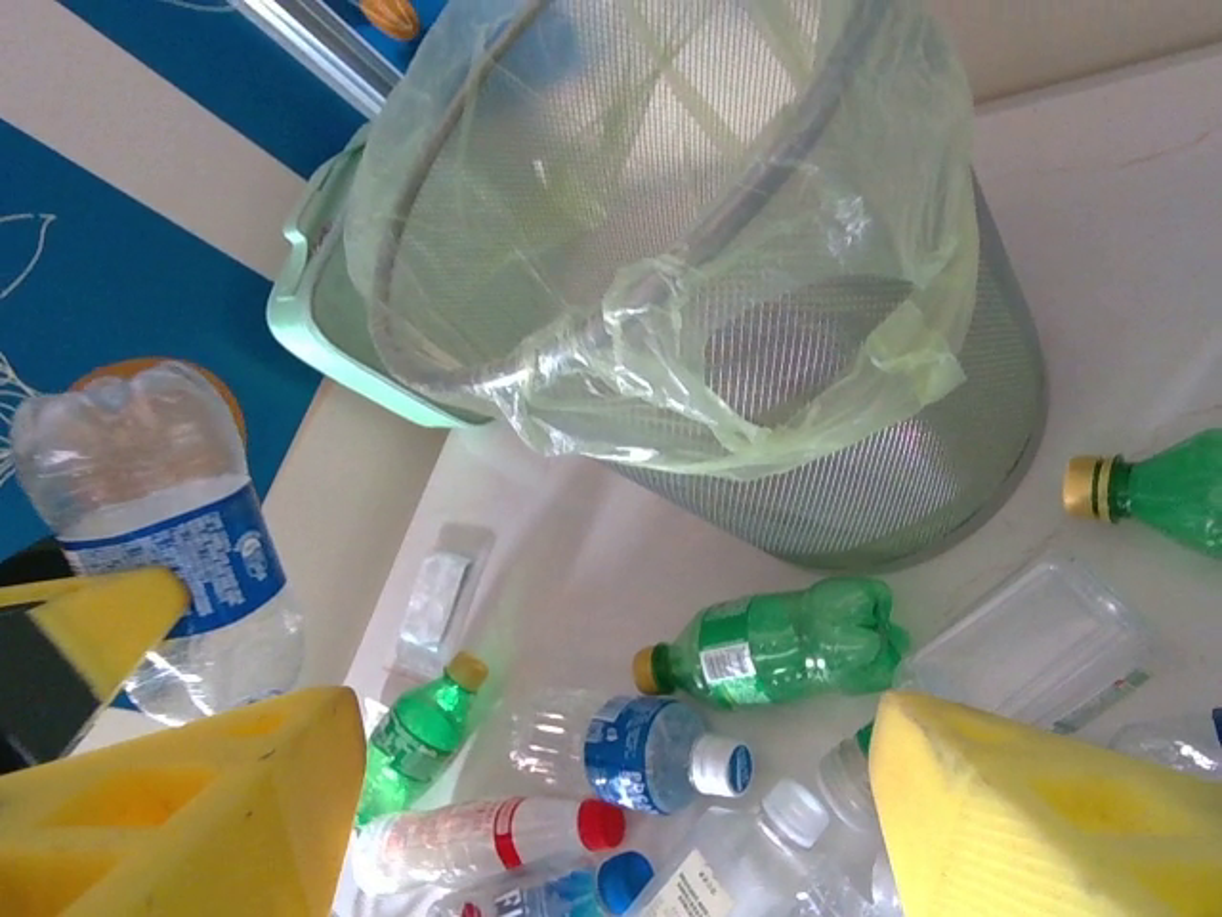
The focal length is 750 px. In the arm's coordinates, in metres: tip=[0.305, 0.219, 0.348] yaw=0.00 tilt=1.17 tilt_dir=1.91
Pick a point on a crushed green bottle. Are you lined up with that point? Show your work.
Crushed green bottle: at (1169, 491)
Where the gripper would land if it went straight down: (1115, 889)
Error right in the picture ≈ 0.075 m
Error up in the picture ≈ 0.142 m
Picture right, in the arm's axes = (cos(yaw), sin(yaw)) = (cos(0.00), sin(0.00)) = (1.000, 0.000)
Picture up, in the arm's axes = (-sin(yaw), cos(yaw)) = (0.000, 1.000)
Move = error right × picture right + error up × picture up = 0.075 × (1.000, 0.000) + 0.142 × (0.000, 1.000) = (0.075, 0.142) m
Goal = tip + move = (0.305, 0.219) + (0.075, 0.142) = (0.380, 0.361) m
Length of the move = √(0.075² + 0.142²) = 0.161 m
Lined up (within 0.02 m)? 0.161 ≥ 0.02, so no
